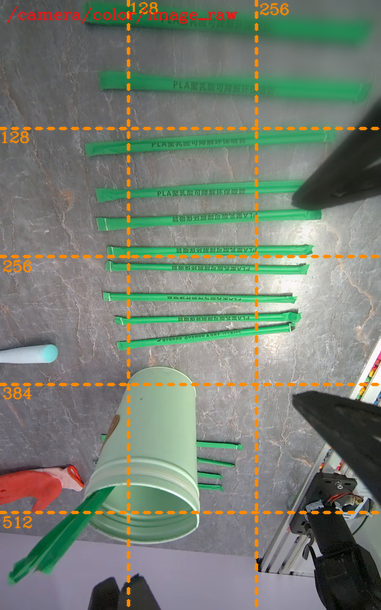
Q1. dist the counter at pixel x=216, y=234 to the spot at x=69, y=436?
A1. Approx. 426 mm.

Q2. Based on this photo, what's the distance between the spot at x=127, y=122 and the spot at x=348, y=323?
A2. Approx. 344 mm.

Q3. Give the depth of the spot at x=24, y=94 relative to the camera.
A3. Approx. 212 mm.

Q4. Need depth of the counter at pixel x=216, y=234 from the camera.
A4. Approx. 255 mm.

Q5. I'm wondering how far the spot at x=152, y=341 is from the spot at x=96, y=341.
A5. Approx. 79 mm.

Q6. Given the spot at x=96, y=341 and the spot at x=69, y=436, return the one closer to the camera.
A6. The spot at x=96, y=341.

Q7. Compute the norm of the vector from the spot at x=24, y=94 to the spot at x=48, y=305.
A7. Approx. 230 mm.

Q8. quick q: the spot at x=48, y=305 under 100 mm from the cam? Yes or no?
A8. No.

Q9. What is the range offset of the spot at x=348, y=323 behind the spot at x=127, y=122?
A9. Approx. 73 mm.

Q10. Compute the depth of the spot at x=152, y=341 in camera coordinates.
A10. Approx. 309 mm.

